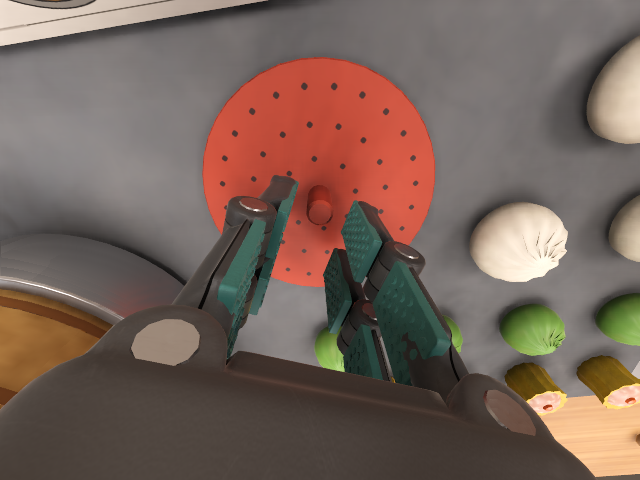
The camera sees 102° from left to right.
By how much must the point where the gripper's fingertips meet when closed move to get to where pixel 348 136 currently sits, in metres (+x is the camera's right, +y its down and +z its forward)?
(0.020, -0.061, 0.015)

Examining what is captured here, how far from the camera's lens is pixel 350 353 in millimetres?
102

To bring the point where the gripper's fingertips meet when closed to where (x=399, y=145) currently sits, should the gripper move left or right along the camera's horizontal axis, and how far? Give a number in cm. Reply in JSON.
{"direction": "right", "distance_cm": 4.9}

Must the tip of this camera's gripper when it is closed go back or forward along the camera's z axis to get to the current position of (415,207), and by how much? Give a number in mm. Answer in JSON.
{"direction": "forward", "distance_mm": 34}

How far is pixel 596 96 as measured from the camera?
0.429ft

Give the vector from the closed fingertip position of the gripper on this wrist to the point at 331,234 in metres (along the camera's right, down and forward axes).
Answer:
(0.012, -0.007, 0.043)

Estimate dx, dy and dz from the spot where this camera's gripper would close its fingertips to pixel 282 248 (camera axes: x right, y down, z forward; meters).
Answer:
(-0.021, 0.002, 0.047)

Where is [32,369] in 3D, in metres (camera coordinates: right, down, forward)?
(-0.122, 0.055, 0.111)

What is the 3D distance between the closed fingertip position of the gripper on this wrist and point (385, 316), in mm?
56

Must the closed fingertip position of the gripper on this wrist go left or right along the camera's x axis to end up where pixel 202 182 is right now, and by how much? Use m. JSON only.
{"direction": "left", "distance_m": 0.067}

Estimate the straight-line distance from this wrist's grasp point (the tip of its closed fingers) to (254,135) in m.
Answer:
0.070

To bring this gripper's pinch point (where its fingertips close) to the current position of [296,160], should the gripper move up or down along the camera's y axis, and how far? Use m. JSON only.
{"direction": "up", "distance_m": 0.049}

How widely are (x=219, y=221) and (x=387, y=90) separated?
0.402 feet

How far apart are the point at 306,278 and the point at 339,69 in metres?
0.128

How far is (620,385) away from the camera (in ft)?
0.692

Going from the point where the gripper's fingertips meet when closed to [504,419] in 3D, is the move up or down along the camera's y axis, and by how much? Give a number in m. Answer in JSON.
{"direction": "down", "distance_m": 0.026}

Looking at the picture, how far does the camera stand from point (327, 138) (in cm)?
14.4

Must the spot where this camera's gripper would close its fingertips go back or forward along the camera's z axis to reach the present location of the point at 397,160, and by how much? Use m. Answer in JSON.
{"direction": "forward", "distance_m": 0.021}

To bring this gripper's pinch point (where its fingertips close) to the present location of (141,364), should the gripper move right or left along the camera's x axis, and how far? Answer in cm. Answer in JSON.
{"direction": "left", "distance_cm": 1.7}

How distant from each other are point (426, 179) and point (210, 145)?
126 millimetres
